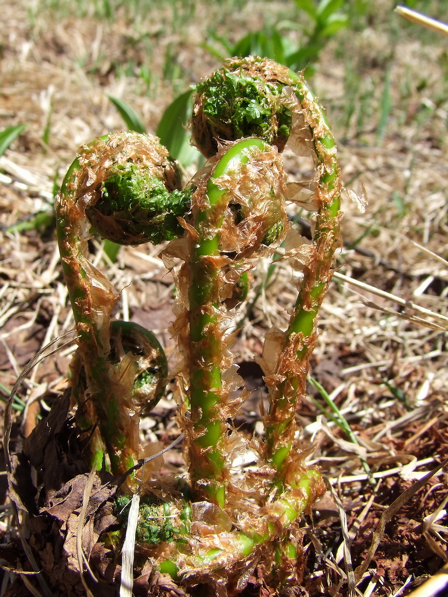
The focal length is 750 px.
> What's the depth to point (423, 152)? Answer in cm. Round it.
about 42 centimeters
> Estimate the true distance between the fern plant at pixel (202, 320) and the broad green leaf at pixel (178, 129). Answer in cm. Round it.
about 16 centimeters
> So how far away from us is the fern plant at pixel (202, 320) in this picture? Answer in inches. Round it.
about 7 inches
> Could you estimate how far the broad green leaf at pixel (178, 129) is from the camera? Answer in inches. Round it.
about 12 inches
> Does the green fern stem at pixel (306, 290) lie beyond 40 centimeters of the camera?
no
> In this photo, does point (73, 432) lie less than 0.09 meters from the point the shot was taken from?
no
